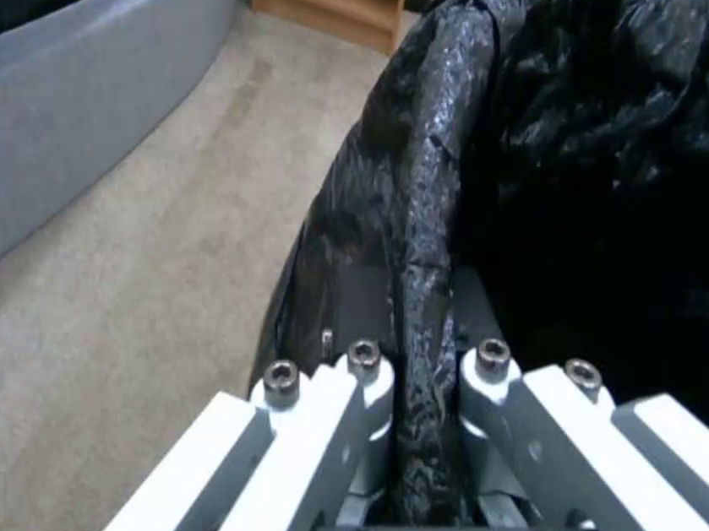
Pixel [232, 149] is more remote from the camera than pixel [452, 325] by 66.0 cm.
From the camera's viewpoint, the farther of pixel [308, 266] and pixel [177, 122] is pixel [177, 122].
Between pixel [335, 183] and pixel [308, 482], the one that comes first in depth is pixel [308, 482].
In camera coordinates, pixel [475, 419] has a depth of 8.9 cm.
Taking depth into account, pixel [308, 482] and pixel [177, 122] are 80.3 cm apart.
